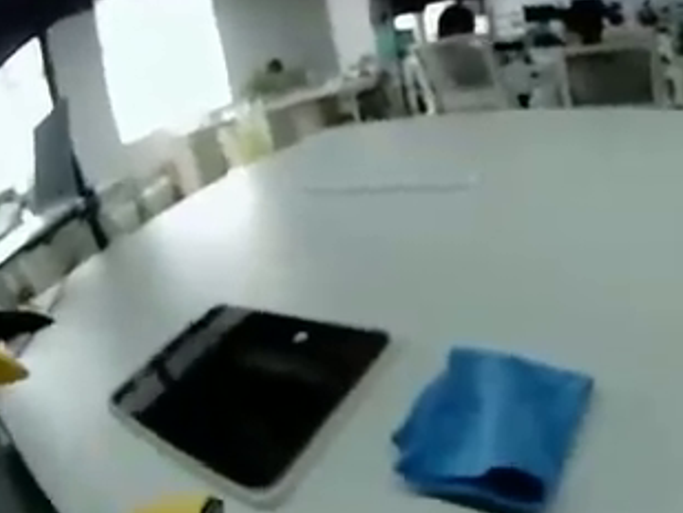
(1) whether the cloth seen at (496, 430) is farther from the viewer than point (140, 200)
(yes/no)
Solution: No.
